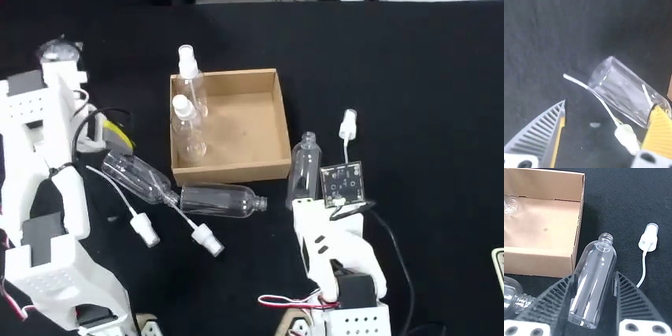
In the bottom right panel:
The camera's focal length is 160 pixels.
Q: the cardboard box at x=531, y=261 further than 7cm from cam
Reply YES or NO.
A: YES
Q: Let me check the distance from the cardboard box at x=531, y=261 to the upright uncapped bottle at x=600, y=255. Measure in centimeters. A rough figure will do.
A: 7cm
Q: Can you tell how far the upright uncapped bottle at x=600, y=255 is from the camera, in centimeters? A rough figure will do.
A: 18cm
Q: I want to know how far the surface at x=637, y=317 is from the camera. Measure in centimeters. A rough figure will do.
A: 9cm
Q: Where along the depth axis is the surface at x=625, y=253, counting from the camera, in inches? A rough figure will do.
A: 9in
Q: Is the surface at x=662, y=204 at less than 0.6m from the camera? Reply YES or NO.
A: YES
